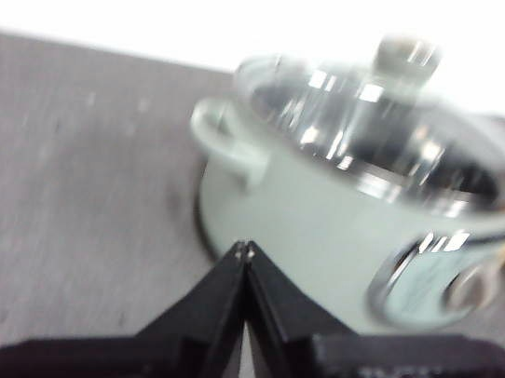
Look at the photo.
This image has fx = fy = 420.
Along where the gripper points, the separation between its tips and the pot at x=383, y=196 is 0.106 m.
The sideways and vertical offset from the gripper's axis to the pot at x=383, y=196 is 0.079 m to the right and 0.027 m down.
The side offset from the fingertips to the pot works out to 0.079 m to the right.
